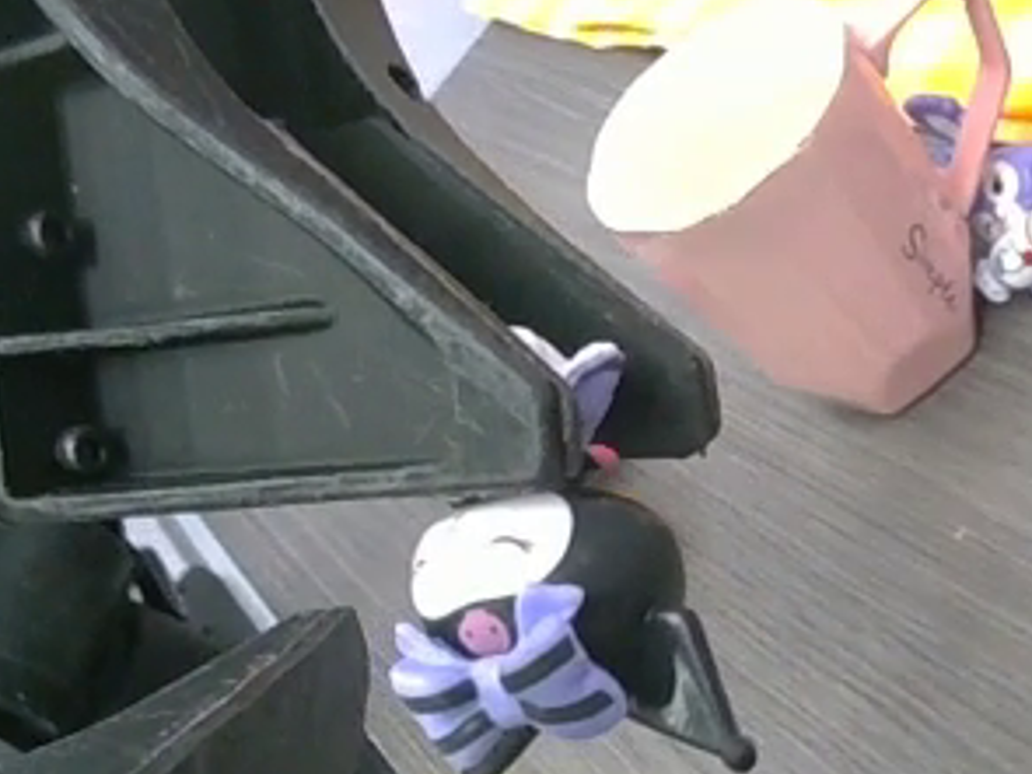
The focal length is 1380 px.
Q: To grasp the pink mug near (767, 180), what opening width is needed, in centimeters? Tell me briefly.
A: Edge to edge, the pink mug near (767, 180) spans 11.2 cm.
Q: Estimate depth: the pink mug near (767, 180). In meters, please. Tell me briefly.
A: From the lens, the pink mug near (767, 180) is about 0.340 m away.
